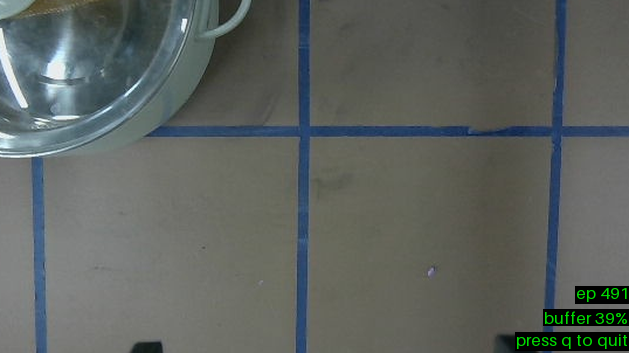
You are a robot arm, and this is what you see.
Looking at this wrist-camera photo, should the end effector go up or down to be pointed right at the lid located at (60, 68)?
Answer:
up
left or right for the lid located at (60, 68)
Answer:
left
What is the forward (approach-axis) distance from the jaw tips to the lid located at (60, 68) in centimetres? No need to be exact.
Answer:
about 24 cm
